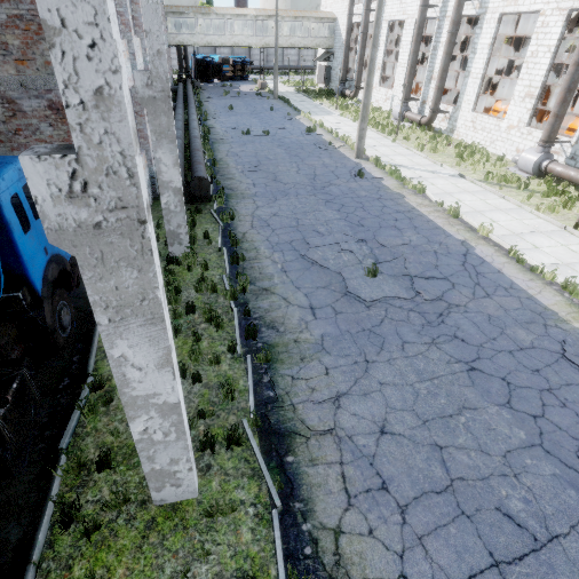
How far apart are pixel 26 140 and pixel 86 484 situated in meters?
8.24

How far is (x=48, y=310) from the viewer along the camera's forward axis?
6.39 m

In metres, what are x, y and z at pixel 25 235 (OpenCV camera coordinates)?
(-4.36, -0.91, 5.84)

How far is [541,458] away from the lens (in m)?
6.18

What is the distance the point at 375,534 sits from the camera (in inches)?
202

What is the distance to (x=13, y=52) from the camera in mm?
7724

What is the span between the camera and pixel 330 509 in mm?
5359

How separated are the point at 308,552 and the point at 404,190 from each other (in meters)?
14.4

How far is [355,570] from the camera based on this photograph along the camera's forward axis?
15.8ft

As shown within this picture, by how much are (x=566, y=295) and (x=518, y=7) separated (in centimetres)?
1815

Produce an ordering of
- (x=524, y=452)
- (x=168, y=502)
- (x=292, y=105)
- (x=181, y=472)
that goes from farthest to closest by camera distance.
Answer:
(x=292, y=105) > (x=524, y=452) > (x=168, y=502) > (x=181, y=472)

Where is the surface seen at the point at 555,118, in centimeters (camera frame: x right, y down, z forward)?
(1207, -782, 1673)

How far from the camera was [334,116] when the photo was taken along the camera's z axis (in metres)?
30.3

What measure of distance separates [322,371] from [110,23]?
6398 millimetres

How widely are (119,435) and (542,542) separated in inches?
246

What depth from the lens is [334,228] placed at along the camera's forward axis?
502 inches

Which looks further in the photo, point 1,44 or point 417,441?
point 1,44

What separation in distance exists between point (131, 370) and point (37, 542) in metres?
3.02

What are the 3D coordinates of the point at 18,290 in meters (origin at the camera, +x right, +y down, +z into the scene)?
(-4.52, 0.00, 5.94)

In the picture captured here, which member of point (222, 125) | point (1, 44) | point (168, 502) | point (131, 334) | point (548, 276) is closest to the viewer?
point (131, 334)

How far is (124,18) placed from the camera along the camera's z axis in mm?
10988

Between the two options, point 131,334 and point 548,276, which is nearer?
point 131,334

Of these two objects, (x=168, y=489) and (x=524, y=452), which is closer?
(x=168, y=489)
